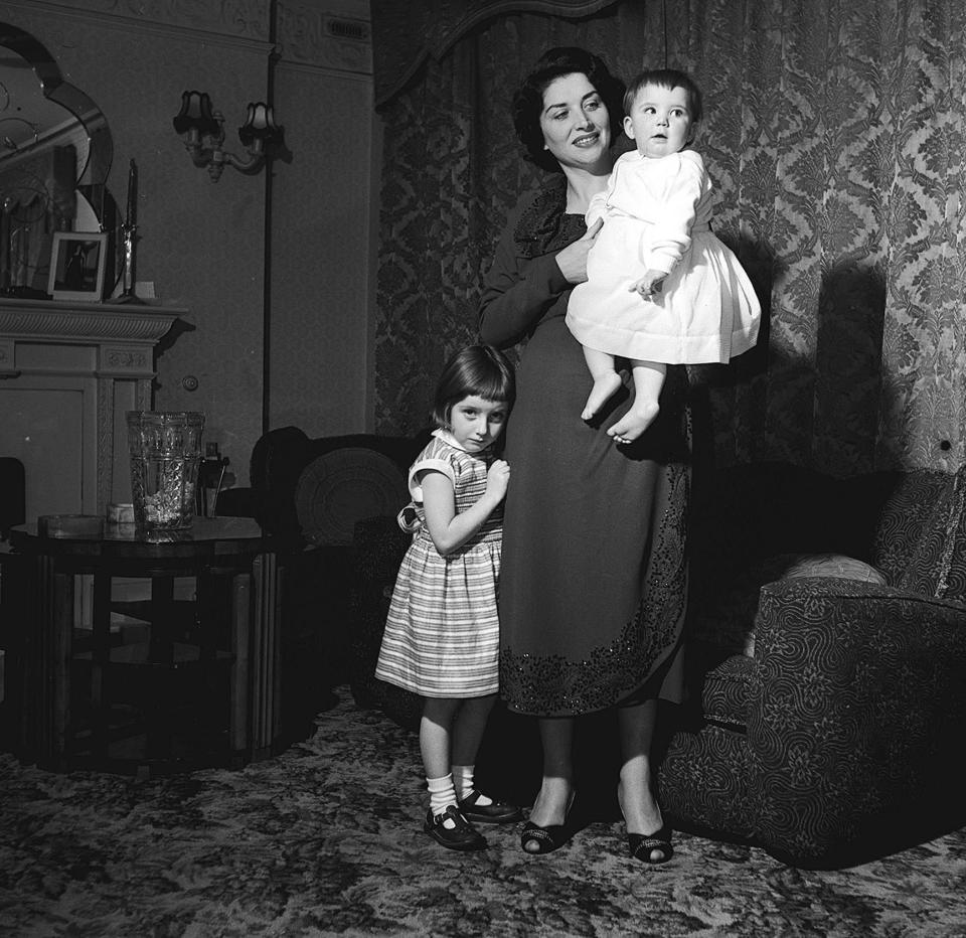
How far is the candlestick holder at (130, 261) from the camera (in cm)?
492.2
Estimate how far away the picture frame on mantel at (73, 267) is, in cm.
476.2
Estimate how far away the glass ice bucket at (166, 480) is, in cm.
289.6
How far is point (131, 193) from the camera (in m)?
4.918
